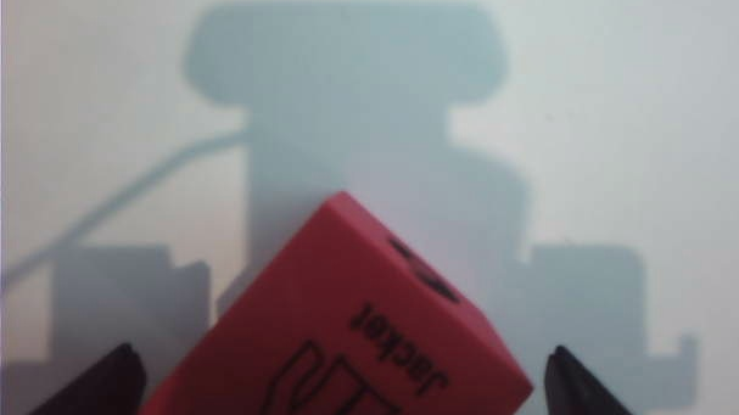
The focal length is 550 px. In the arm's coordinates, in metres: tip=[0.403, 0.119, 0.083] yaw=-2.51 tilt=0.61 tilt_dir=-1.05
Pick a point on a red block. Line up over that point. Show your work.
Red block: pixel (342, 323)
Going straight down, the gripper lands at: (345, 362)
Error right in the image ≈ 0.000 m
Error up in the image ≈ 0.006 m
Image right, in the arm's axes = (cos(yaw), sin(yaw)) = (cos(-2.51), sin(-2.51)) = (-0.807, -0.590)
Image up, in the arm's axes = (-sin(yaw), cos(yaw)) = (0.590, -0.807)
Move = error right · image right + error up · image up = 0.000 · (-0.807, -0.590) + 0.006 · (0.590, -0.807) = (0.004, -0.005) m
Target = tip + move = (0.403, 0.119) + (0.004, -0.005) = (0.407, 0.114) m
Distance to move = √(0.004² + (-0.005)²) = 0.006 m
Lined up before the move (within 0.02 m)? 0.006 < 0.02, so yes
